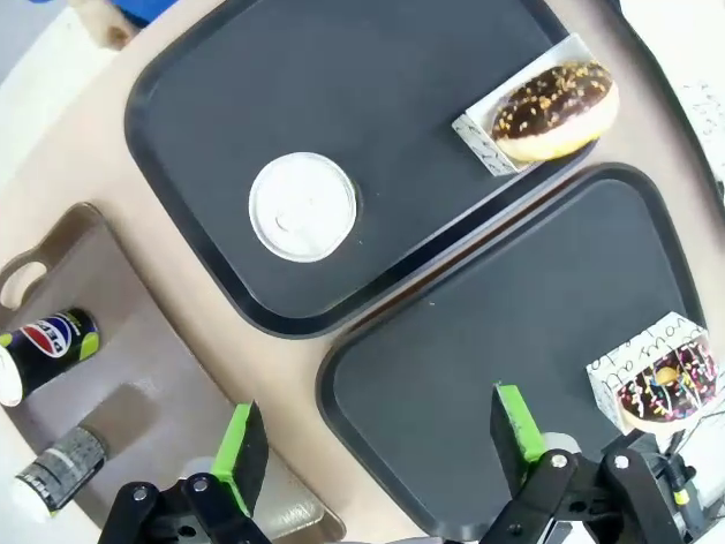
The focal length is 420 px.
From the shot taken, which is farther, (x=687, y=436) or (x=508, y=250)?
(x=687, y=436)

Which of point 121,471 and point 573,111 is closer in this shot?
point 573,111

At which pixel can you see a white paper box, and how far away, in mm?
(557, 107), 208 mm

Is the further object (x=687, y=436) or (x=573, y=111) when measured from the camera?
(x=687, y=436)

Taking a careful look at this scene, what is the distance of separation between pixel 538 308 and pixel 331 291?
168 millimetres

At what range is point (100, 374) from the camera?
33.8cm

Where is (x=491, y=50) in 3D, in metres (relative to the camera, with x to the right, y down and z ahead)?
(0.099, -0.170, 0.280)

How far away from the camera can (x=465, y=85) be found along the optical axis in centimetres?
28.7

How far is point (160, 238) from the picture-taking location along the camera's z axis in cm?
31.5

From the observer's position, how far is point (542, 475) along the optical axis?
86 millimetres

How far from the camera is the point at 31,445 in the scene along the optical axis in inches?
13.53

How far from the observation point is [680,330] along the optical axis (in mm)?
286

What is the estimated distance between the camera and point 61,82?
36.82 inches

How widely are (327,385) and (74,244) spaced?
0.856ft

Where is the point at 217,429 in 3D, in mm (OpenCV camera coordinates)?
(-131, 141, 343)

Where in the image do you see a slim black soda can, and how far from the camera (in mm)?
(304, 205), 194 mm

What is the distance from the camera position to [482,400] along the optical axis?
33.4cm

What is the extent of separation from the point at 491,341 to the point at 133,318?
1.002 ft

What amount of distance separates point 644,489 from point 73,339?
37.7 centimetres
